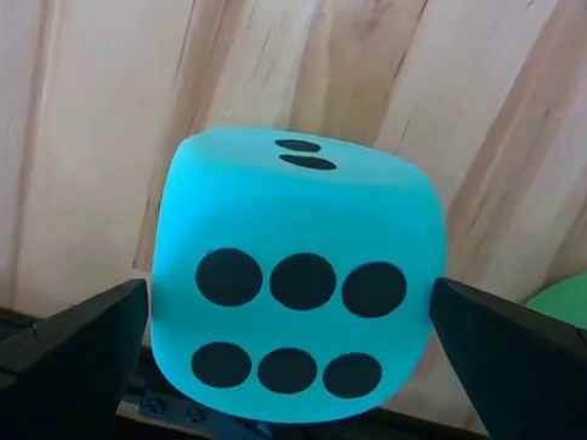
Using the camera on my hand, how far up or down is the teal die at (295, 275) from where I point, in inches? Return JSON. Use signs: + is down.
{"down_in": -0.4}
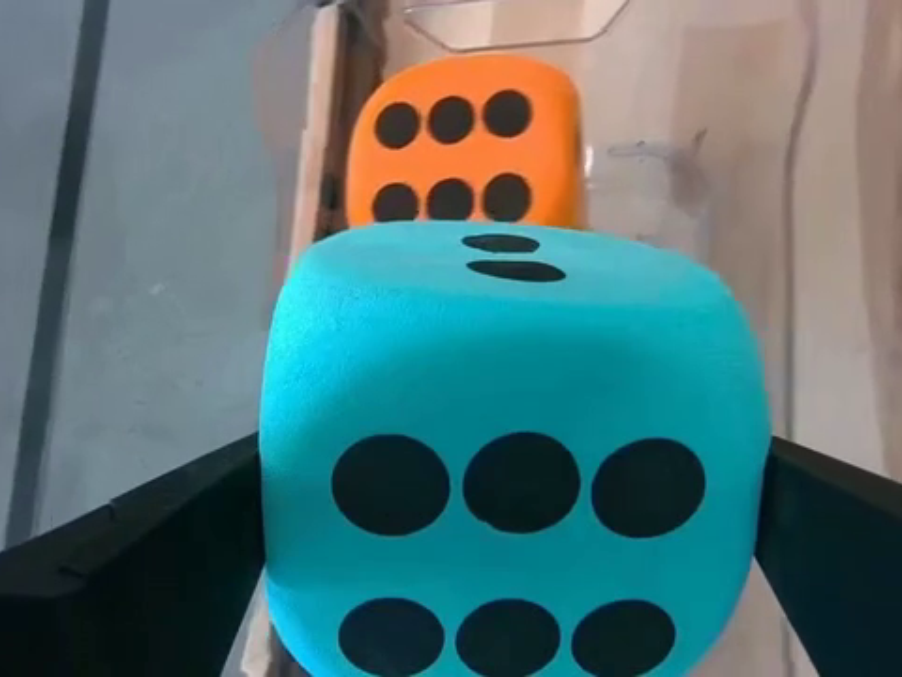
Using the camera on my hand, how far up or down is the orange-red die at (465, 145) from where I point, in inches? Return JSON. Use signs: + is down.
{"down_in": -1.9}
